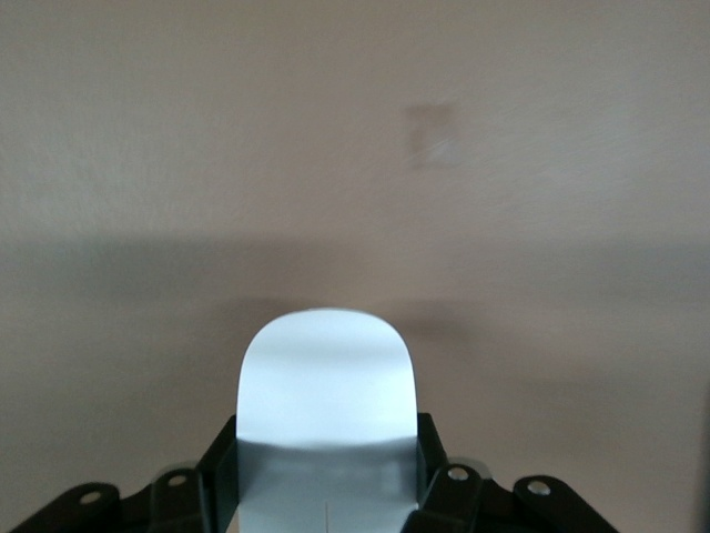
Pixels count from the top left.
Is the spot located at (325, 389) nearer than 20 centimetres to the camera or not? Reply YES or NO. YES
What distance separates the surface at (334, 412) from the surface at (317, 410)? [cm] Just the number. 0.5
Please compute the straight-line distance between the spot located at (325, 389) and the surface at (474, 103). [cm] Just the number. 13.9
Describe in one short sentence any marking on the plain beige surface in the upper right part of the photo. There is a faint, blurry, squarish patch slightly darker than the surface around it.
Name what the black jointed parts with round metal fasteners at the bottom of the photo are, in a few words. Parts of the robot's gripper
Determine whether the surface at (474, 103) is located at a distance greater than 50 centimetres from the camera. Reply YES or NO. NO
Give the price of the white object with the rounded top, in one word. Unknown
